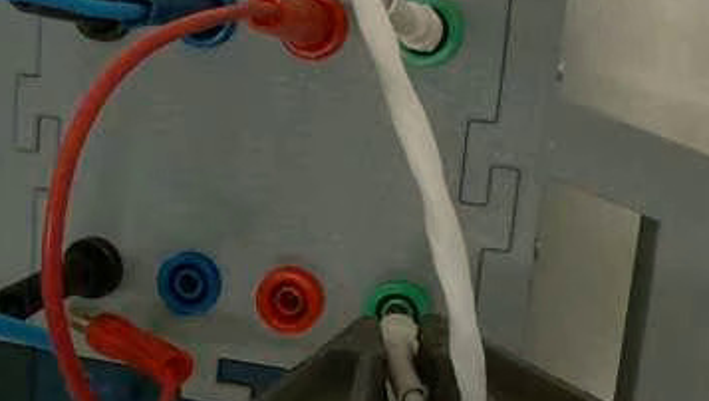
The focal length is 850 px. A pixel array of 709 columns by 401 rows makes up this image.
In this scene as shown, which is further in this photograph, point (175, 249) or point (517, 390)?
point (175, 249)

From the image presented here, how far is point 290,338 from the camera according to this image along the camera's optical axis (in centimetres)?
17.8

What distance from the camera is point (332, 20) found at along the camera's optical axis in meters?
0.164

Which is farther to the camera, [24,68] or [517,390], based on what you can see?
[24,68]

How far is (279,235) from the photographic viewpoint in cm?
17.5

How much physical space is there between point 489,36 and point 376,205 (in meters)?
0.039

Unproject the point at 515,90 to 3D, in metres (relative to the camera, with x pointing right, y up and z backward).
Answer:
(0.030, 0.021, -0.160)

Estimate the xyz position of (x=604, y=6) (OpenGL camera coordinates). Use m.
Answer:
(0.070, 0.054, -0.235)

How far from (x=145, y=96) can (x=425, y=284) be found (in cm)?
7.0

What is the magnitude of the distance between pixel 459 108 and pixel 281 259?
0.157 ft

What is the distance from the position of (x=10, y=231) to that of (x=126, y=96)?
4.3 centimetres

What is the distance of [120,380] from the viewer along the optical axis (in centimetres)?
18.7

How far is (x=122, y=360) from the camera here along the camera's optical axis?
16.9 cm

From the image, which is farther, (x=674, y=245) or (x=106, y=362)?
(x=106, y=362)

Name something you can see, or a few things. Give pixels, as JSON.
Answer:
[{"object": "white jumper wire", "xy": [425, 173]}]

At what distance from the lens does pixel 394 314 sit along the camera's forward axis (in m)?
0.159

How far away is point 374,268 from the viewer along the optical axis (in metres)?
0.171

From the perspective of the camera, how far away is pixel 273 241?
0.575 feet
